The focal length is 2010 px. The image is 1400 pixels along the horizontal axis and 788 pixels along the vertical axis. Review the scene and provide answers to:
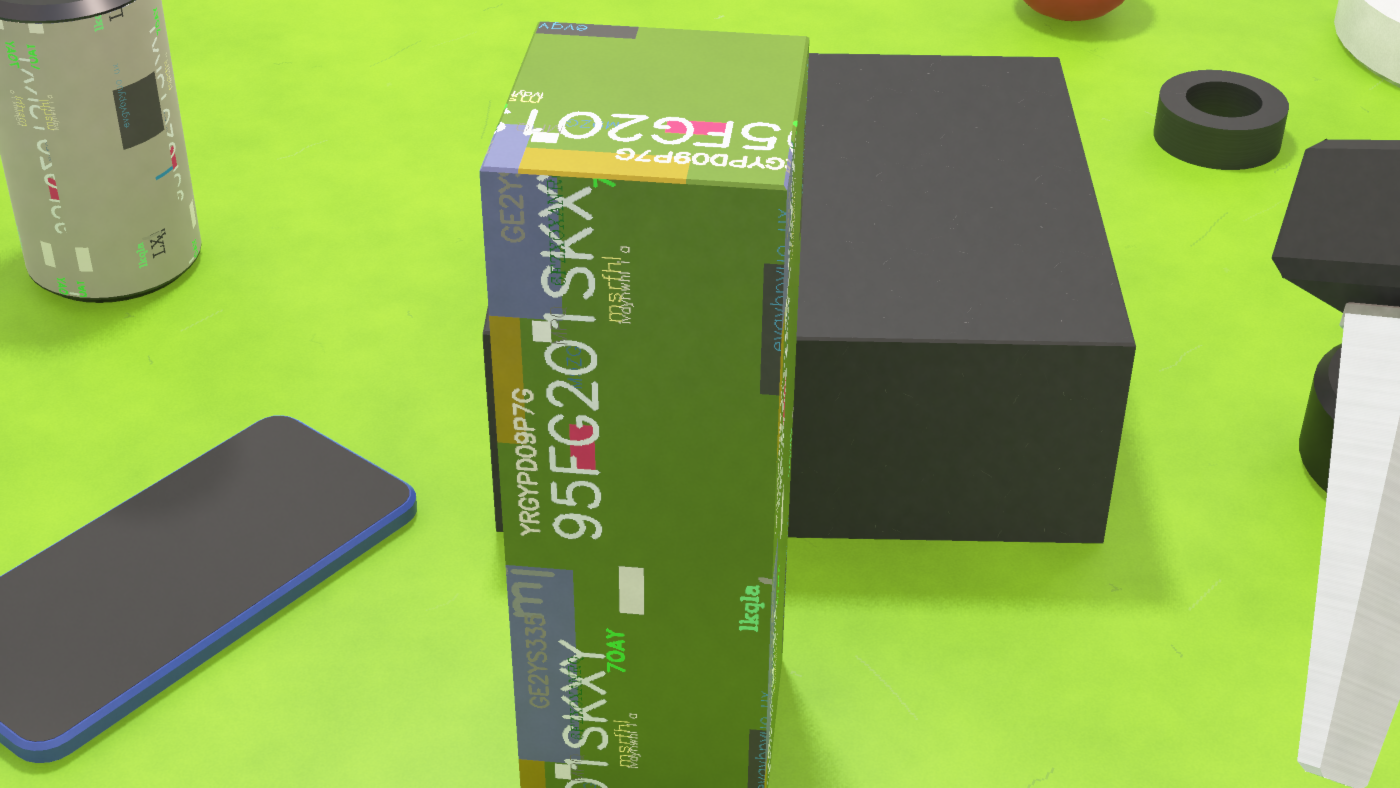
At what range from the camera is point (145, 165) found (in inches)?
28.74

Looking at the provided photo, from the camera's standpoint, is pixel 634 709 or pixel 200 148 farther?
pixel 200 148

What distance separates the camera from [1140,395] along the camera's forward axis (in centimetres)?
71.5

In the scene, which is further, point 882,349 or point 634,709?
point 882,349

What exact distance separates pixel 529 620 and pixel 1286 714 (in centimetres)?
23.2

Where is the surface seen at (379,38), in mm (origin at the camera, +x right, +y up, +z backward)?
(-149, 165, -935)

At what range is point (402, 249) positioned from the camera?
2.587 feet

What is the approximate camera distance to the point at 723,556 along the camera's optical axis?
0.49 metres

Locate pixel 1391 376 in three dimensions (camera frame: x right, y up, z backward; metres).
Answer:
(0.141, 0.004, -0.410)

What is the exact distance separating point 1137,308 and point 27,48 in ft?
1.35

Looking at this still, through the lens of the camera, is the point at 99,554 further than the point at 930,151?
No

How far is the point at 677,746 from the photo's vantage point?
0.53 metres

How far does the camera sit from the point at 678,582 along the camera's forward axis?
19.49 inches

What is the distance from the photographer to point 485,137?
0.86 metres

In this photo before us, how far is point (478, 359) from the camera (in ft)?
2.39

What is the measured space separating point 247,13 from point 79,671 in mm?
452

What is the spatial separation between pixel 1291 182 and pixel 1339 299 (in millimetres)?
418
